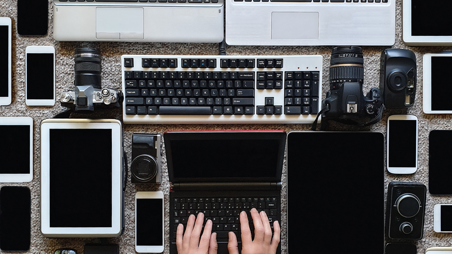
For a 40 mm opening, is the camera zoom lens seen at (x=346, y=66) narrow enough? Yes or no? No
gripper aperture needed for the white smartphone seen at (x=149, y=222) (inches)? 2.5 in
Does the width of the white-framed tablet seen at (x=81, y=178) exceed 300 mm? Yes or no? No
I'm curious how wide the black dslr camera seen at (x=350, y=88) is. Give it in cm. 10.7 cm
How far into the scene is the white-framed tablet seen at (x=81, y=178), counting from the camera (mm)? 681 mm
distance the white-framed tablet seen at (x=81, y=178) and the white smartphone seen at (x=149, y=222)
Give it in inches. 6.9 in
